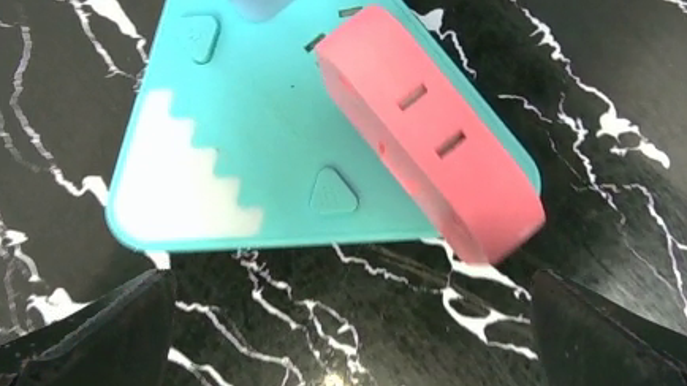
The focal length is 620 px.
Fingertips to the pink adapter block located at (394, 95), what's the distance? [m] 0.047 m.
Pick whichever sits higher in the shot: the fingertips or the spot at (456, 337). The fingertips.
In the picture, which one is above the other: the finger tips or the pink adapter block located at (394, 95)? The pink adapter block located at (394, 95).
